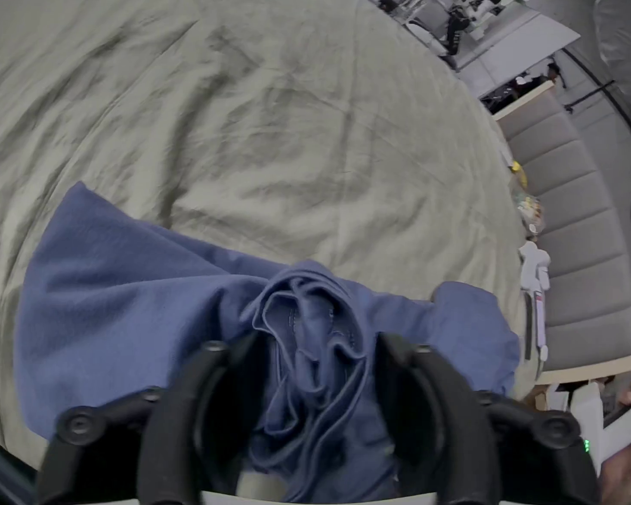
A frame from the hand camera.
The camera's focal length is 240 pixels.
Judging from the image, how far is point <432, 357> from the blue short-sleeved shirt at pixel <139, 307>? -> 11.1 cm
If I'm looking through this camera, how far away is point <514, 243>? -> 47.4 cm
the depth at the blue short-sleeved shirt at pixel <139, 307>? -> 8.5 cm
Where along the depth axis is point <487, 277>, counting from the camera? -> 33.8 cm
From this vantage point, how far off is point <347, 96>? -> 24.6 cm
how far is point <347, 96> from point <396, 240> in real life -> 17.7 cm
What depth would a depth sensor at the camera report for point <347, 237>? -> 19.6 cm
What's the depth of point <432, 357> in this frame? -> 6.6 cm
